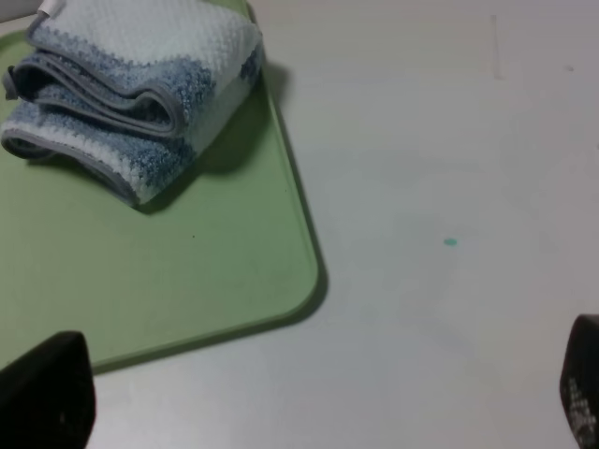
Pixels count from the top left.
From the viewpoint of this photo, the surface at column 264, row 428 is 348 millimeters away.
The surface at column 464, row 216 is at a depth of 417 millimeters.
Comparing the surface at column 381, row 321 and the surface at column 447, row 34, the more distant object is the surface at column 447, row 34.
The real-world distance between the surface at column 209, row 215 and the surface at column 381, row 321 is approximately 156 millimeters.
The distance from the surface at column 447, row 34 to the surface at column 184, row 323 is 351 millimeters.
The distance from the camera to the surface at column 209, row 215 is 440 millimeters.
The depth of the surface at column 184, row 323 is 392 millimeters.
